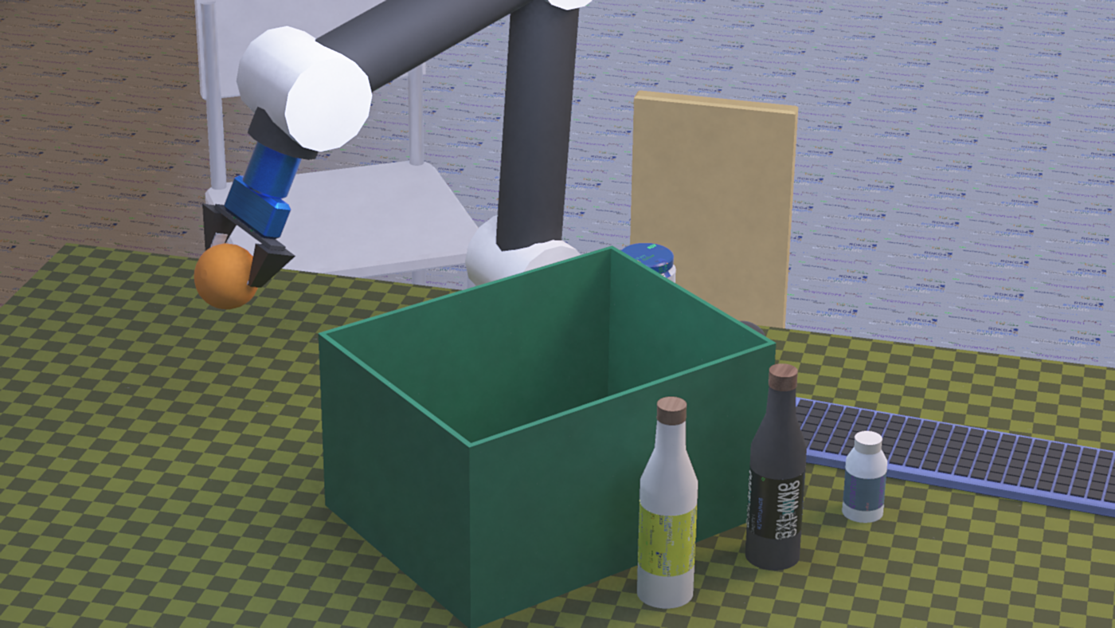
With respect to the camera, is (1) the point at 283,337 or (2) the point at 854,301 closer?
(1) the point at 283,337

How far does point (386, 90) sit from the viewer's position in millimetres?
6058

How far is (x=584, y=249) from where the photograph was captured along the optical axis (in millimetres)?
5223

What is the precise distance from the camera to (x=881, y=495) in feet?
8.689

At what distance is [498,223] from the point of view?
294.9 cm

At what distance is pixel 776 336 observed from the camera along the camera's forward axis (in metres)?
3.059

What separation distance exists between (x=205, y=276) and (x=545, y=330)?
1.313 ft

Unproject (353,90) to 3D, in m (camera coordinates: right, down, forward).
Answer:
(-0.229, -0.251, 2.647)

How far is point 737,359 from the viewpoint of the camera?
8.340ft

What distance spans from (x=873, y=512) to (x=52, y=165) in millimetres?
3389

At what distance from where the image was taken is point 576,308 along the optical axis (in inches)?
109.51

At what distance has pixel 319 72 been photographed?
2613 mm

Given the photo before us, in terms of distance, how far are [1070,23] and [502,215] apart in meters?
3.979

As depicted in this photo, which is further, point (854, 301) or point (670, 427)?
point (854, 301)

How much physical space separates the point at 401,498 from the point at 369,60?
510 millimetres

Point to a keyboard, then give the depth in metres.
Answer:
[965, 457], 2.753 metres

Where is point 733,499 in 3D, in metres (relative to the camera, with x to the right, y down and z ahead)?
(0.195, 0.206, 2.624)
